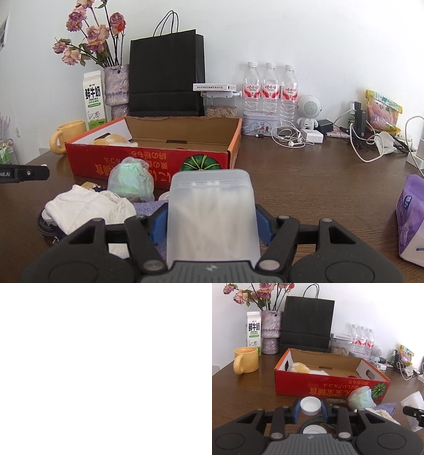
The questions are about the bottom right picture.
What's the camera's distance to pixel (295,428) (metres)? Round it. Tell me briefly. Pixel (295,428) has a depth from the camera of 0.19m.
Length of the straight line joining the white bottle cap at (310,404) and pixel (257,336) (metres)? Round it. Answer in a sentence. In the real scene, the white bottle cap at (310,404) and pixel (257,336) are separated by 0.51m, point to point.
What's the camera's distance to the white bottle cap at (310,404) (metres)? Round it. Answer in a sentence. The estimated depth of the white bottle cap at (310,404) from the camera is 0.13m.
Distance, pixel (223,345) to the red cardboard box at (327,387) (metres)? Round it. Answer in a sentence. Pixel (223,345) and the red cardboard box at (327,387) sit about 0.81m from each other.
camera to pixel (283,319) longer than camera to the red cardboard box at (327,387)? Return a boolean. True
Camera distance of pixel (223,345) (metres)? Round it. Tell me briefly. Pixel (223,345) lies at roughly 0.62m from the camera.
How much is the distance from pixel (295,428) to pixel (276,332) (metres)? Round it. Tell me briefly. Pixel (295,428) and pixel (276,332) are 0.50m apart.
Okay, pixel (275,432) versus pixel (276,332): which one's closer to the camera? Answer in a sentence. Looking at pixel (275,432) and pixel (276,332), the camera sits closer to pixel (275,432).
